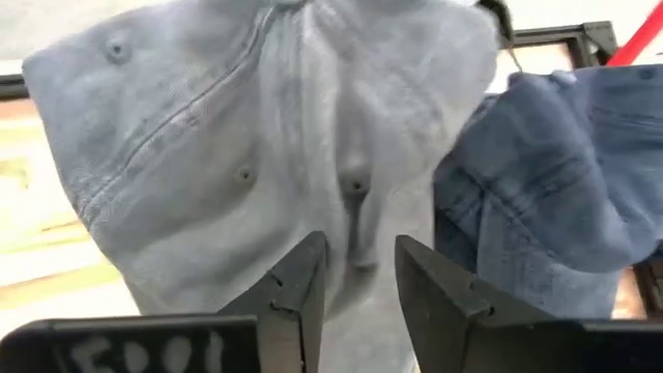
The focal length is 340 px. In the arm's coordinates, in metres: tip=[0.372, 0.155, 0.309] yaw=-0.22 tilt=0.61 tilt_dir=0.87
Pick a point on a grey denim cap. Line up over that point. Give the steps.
Grey denim cap: at (254, 118)
Spot straight below the gripper: (354, 248)
Gap right in the image ≈ -0.035 m
Gap up in the image ≈ 0.047 m
Image right, in the arm's axes = (cos(yaw), sin(yaw)) = (cos(-0.22), sin(-0.22)) = (0.976, -0.218)
Image up, in the arm's axes = (-sin(yaw), cos(yaw)) = (0.218, 0.976)
Move = gap right · image right + gap up · image up = -0.035 · (0.976, -0.218) + 0.047 · (0.218, 0.976) = (-0.024, 0.054) m
New position = tip + move = (0.372, 0.155) + (-0.024, 0.054) = (0.348, 0.209) m
Distance to move = √((-0.024)² + 0.054²) = 0.059 m
Lined up to begin with (within 0.02 m)? 0.059 ≥ 0.02, so no
